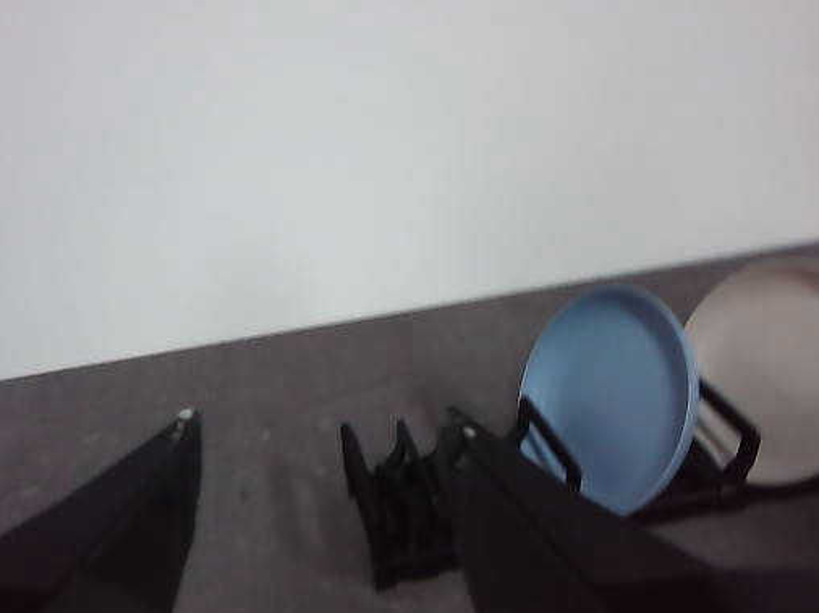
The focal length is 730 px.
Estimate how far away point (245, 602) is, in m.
0.60
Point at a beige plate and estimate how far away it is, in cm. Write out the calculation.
Location: (756, 332)
Edges: (756, 264), (756, 482)
Size in the image = 482 - 264 = 218 px
True size ≈ 19.5 cm
Distance from the camera = focal length × true size / size in the image = 730 × 19.5 / 218 = 65.3 cm
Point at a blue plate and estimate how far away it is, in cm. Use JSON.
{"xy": [609, 377], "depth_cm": 64.1}
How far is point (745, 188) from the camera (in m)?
0.96
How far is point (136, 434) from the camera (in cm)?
79.2
